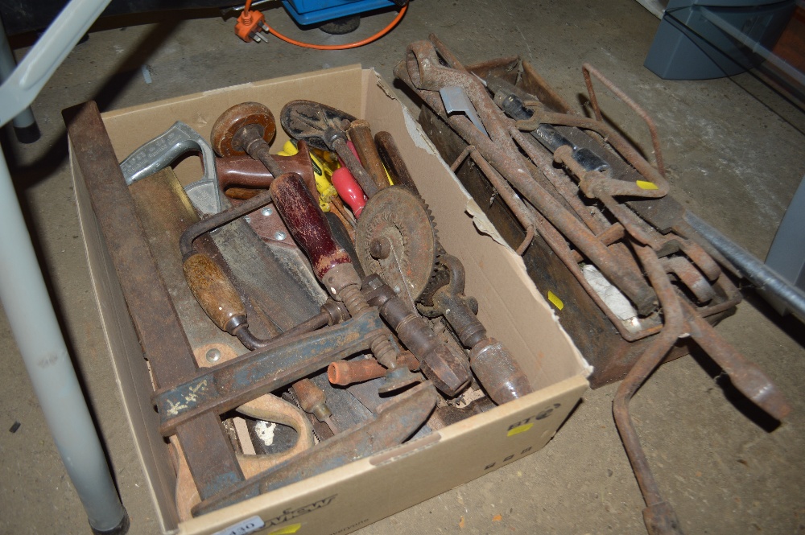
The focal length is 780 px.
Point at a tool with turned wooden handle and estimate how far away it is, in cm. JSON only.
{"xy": [333, 266], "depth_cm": 80.7}
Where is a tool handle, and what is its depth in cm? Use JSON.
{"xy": [307, 224], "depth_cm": 81.7}
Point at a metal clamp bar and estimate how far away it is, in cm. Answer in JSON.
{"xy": [265, 371], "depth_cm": 74.3}
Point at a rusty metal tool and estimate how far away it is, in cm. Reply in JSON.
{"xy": [148, 298], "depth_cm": 77.8}
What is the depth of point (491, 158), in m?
0.897
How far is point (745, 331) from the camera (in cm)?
102.5
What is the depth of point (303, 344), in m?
0.757
